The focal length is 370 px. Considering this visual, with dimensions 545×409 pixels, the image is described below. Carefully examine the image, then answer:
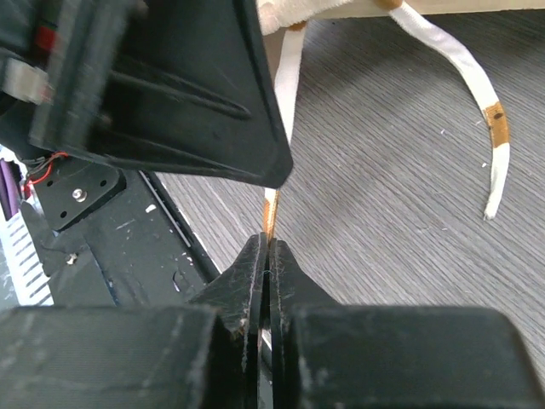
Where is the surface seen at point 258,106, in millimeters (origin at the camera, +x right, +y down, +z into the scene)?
(-5, -33, 124)

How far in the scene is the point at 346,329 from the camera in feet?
0.110

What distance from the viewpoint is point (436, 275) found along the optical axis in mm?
208

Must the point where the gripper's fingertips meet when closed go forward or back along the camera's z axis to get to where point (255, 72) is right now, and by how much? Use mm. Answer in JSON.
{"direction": "back", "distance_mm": 35}

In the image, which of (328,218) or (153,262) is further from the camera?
(153,262)

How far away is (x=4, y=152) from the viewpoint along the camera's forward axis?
1.196 ft

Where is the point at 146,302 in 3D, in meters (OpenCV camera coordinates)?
(-0.086, 0.067, 0.252)

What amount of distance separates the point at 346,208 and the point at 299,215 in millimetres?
31

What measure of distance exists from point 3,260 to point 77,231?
0.235 ft

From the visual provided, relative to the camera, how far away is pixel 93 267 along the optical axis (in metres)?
0.272

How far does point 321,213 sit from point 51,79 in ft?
0.605

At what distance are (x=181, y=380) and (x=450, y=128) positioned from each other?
25.6 centimetres

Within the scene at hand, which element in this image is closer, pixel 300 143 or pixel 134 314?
pixel 134 314

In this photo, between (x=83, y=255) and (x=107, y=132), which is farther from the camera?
(x=83, y=255)

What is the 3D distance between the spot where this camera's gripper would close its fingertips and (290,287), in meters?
0.057

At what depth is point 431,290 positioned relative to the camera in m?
0.205

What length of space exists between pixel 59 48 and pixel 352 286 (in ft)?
0.613

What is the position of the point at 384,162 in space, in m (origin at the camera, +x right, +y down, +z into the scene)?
(0.075, -0.028, 0.247)

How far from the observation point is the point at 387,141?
25.3 cm

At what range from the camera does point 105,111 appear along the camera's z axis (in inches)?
4.00

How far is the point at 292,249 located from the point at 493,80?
180mm

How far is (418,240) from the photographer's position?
8.61 inches

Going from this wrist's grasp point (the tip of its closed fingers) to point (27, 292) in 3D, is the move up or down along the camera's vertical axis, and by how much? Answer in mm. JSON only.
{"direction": "down", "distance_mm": 50}

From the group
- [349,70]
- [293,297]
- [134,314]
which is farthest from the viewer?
[349,70]

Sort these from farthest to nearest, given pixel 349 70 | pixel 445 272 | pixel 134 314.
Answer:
pixel 349 70, pixel 445 272, pixel 134 314

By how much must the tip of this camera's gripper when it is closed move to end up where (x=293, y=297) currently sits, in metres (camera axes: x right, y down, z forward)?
(0.007, 0.004, -0.063)

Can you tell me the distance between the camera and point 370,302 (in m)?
0.212
